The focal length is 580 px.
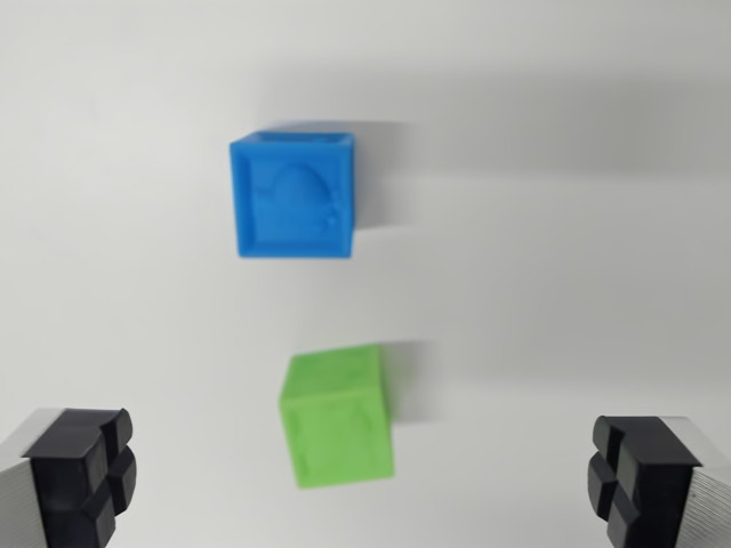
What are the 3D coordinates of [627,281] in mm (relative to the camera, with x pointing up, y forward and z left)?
(-3, 335, -146)

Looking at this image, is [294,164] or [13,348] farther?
[13,348]

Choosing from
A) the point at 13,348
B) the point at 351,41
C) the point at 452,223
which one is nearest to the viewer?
the point at 351,41

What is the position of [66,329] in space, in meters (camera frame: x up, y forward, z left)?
(-0.032, 0.342, 0.181)

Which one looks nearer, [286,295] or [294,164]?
[294,164]

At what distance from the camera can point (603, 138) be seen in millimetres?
309

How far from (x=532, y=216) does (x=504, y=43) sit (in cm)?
9.2

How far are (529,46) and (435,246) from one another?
0.113 meters

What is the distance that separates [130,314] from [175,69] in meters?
0.141

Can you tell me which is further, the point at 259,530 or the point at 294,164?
the point at 259,530

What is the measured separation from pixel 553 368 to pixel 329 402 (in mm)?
142

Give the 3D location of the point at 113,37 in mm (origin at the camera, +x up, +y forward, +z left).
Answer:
(120, 292, 131)

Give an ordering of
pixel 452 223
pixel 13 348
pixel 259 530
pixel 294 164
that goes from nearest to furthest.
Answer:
pixel 294 164 → pixel 452 223 → pixel 13 348 → pixel 259 530

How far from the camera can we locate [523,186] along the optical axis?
0.317 metres

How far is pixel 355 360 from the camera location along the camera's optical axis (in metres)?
0.333

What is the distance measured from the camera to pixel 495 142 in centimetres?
30.9

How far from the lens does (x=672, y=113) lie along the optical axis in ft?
1.002

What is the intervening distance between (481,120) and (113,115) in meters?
0.193

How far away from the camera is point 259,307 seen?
33.9 cm

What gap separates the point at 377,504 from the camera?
15.08 inches

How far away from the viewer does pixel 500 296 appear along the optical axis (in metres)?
0.337

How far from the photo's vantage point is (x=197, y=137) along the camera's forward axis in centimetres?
30.8

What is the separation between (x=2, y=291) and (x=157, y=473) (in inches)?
5.69
